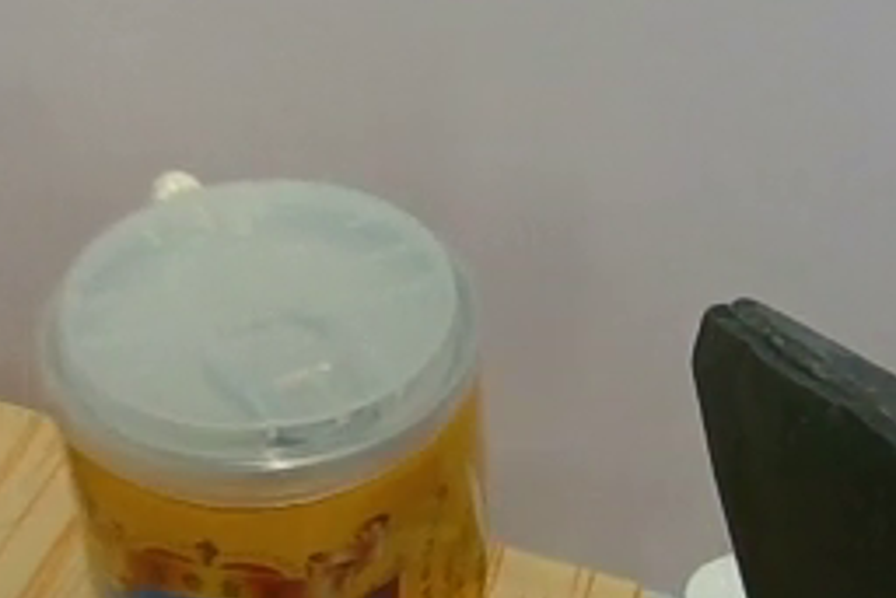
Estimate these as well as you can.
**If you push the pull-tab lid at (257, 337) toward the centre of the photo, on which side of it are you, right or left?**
left

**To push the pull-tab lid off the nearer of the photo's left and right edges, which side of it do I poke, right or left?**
right

